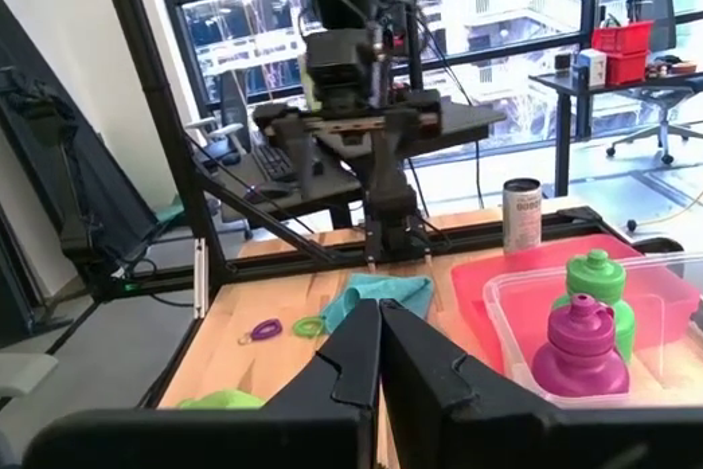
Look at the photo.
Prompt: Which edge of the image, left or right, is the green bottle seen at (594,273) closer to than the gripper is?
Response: right

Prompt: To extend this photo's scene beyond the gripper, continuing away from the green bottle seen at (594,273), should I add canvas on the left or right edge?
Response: left

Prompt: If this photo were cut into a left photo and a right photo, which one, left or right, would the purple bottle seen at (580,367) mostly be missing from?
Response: left

